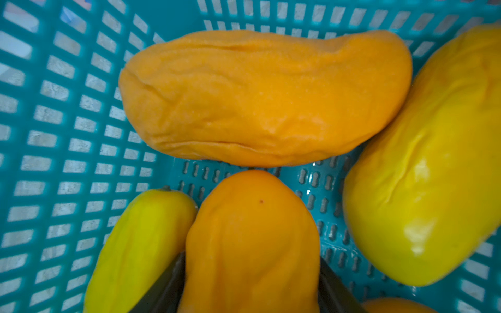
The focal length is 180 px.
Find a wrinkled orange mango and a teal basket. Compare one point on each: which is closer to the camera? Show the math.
Wrinkled orange mango: pixel (253, 239), depth ≈ 6.6 cm
Teal basket: pixel (79, 164), depth ≈ 9.8 cm
Compare the depths: 6.6 < 9.8
Closer: wrinkled orange mango
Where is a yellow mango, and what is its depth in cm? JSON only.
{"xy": [145, 242], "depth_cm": 9.0}
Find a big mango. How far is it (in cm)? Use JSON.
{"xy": [421, 198], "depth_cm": 7.1}
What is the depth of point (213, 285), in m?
0.06
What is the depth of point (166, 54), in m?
0.08
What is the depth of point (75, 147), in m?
0.09
